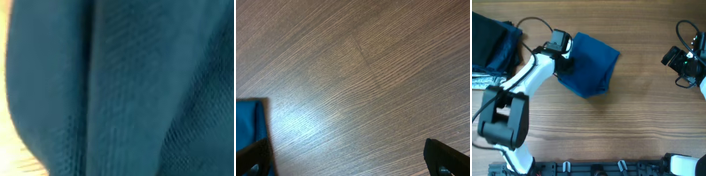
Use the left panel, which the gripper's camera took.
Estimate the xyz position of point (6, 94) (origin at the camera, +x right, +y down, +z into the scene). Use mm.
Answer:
(-47, 3, 121)

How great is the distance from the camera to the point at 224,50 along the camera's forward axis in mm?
137

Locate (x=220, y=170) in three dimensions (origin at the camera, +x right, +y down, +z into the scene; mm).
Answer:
(51, 40, 148)

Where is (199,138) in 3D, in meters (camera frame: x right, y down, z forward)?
(0.039, 0.023, 0.140)

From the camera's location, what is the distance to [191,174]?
14.5cm

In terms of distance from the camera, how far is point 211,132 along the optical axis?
141mm

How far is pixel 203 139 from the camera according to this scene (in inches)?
5.53

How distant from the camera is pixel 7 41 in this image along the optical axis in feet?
0.41

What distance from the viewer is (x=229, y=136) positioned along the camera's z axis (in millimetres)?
144

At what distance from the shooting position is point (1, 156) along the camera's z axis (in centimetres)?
13.7

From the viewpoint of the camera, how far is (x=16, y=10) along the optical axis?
0.385 feet

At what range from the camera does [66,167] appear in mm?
75
